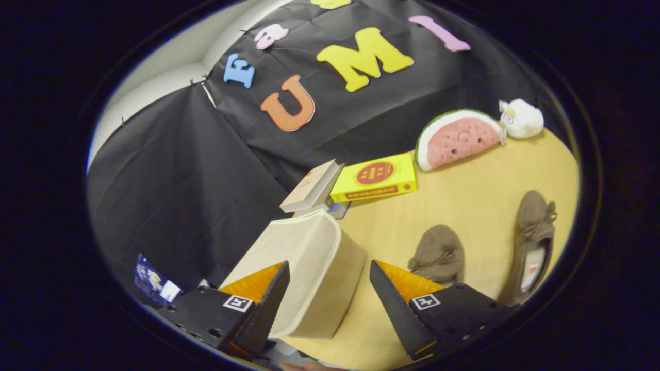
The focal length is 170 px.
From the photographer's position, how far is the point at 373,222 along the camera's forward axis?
1.331 ft

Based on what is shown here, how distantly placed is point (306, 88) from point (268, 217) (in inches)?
36.13

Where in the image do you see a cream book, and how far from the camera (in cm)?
[312,188], 56.3 cm

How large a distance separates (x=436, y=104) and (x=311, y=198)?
698 millimetres

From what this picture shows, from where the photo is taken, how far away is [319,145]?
0.88 m

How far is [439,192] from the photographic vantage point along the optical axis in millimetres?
349

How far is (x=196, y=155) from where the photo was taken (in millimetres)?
768

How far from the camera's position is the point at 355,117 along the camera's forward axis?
0.72 m

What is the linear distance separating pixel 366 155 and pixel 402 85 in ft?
1.48

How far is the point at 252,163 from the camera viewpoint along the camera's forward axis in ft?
3.40

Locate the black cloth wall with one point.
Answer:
(176, 180)

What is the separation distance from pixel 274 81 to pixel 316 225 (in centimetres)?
94.3

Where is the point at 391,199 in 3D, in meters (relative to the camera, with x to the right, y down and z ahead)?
(0.156, 0.035, 0.439)

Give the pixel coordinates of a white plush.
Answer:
(522, 119)

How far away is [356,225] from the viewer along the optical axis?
42.9 centimetres

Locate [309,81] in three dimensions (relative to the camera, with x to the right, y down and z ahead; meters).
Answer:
(-0.127, -0.620, 0.660)

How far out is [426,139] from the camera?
1.315ft

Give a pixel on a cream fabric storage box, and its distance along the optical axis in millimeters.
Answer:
(309, 267), 198 millimeters

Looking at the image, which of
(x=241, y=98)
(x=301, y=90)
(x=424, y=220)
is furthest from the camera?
(x=241, y=98)

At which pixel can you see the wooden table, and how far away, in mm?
(464, 206), 270 mm

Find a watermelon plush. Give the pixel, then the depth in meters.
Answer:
(456, 136), 0.339 meters

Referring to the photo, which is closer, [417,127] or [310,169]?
[417,127]

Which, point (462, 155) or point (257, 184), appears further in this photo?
point (257, 184)
